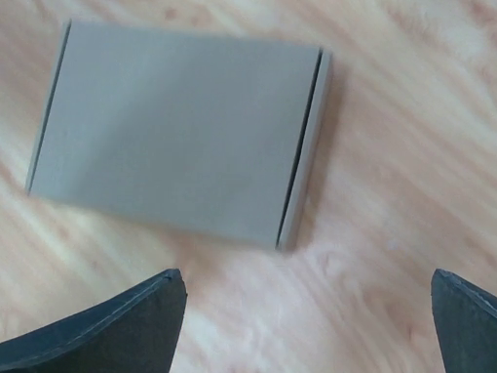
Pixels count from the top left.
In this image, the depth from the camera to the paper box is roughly 11.1 inches.
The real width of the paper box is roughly 5.1 inches.
